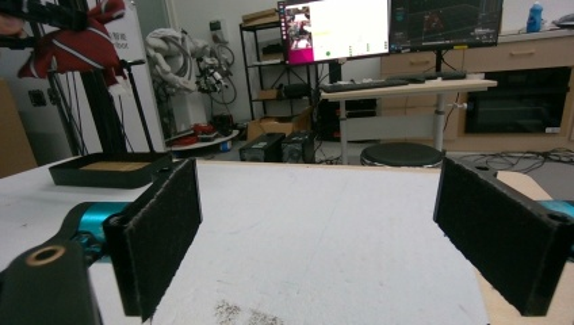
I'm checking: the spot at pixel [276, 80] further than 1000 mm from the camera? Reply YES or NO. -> YES
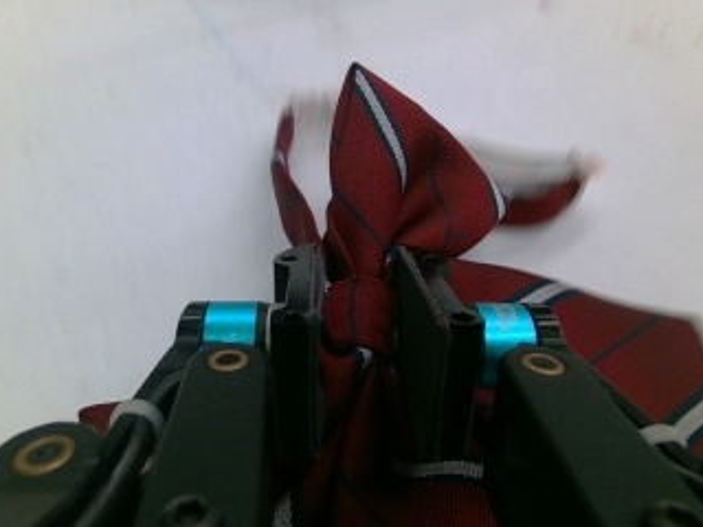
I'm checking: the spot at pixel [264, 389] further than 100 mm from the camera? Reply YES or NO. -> NO
